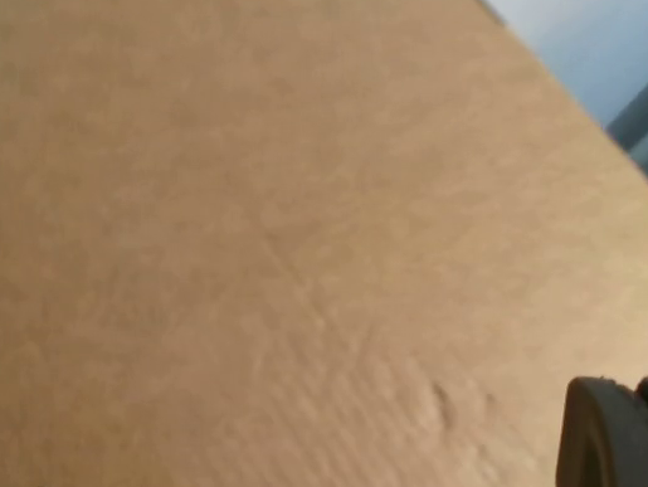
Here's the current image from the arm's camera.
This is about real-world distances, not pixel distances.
dist the spot at [277, 462] to the spot at [534, 272]: 3.9 inches
the spot at [295, 142] depth (from camera): 8.2 inches
measured distance the spot at [238, 198] to the spot at [34, 345]: 2.4 inches
